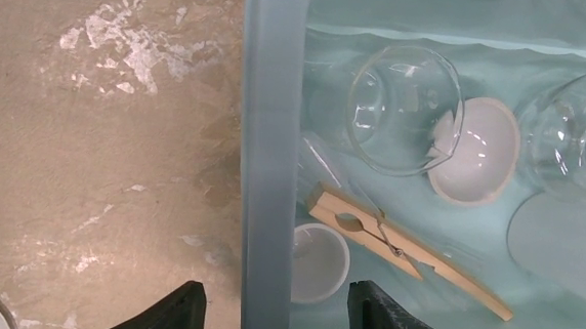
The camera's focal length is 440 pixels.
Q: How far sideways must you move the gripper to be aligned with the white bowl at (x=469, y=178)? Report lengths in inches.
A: 4 inches right
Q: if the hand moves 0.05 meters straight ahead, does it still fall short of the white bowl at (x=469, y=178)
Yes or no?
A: Yes
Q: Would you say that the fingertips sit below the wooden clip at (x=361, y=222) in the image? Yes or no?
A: Yes
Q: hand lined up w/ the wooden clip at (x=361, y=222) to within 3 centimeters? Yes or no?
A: No
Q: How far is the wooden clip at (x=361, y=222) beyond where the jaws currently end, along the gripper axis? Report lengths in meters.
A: About 0.08 meters
